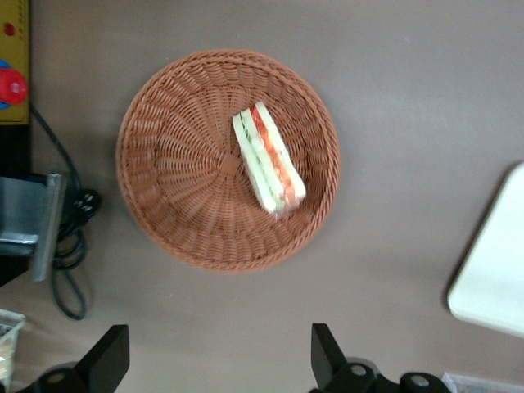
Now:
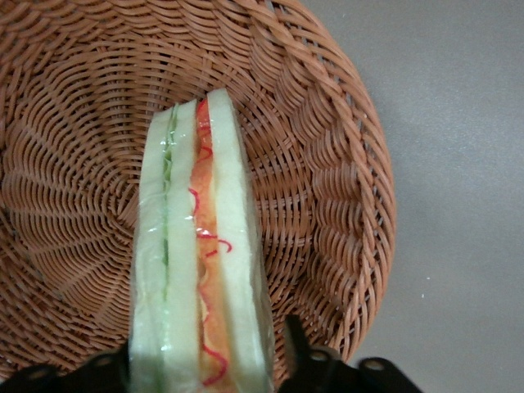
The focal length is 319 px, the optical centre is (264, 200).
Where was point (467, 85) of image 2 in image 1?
[357, 81]
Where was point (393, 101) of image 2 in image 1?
[329, 93]
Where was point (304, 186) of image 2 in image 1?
[299, 137]
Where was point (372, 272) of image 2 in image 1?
[333, 160]
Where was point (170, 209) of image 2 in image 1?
[255, 146]
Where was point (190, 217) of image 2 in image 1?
[263, 147]
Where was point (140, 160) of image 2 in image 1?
[223, 141]
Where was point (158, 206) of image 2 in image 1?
[249, 147]
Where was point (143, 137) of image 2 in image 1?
[223, 130]
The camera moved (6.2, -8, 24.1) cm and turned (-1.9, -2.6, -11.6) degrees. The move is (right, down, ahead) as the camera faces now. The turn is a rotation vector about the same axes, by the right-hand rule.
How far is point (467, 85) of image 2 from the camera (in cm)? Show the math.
Match in image 1: (357, 81)
Lens distortion: small
Corrected for the turn = (357, 81) rotated by (1.9, 2.6, 11.6) degrees = (398, 90)
Shift in x = 398 − 467 = -69 px
Pixels from centre = 398 − 264 = 134 px
Depth = (focal length × move right − pixels from centre × move ahead) / shift = (319 × 6.2 − 134 × 24.1) / (-69) = (1977.8 − 3229.4) / (-69) = -1251.6 / (-69) = 18.1 cm
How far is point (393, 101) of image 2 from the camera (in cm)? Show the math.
Match in image 1: (329, 93)
Lens distortion: small
Corrected for the turn = (329, 93) rotated by (1.9, 2.6, 11.6) degrees = (367, 97)
Shift in x = 367 − 393 = -26 px
Pixels from centre = 367 − 264 = 103 px
Depth = (focal length × move right − pixels from centre × move ahead) / shift = (319 × 6.2 − 103 × 24.1) / (-26) = (1977.8 − 2482.3) / (-26) = -504.5 / (-26) = 19.4 cm
